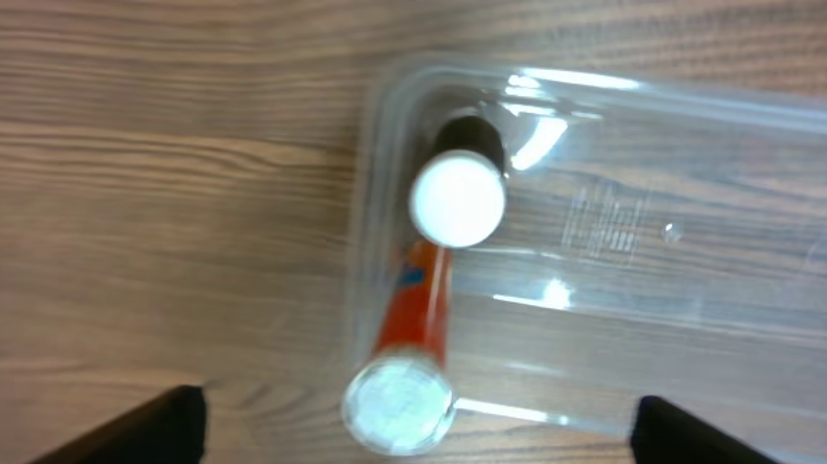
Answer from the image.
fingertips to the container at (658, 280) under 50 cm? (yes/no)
Yes.
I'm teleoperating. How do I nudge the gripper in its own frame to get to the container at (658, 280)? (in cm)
14.1 cm to the right, 5.9 cm down, 15.9 cm forward.
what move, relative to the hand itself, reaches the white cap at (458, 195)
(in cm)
1.4 cm to the right, 2.5 cm up, 6.6 cm forward.
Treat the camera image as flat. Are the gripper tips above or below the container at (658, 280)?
Below.
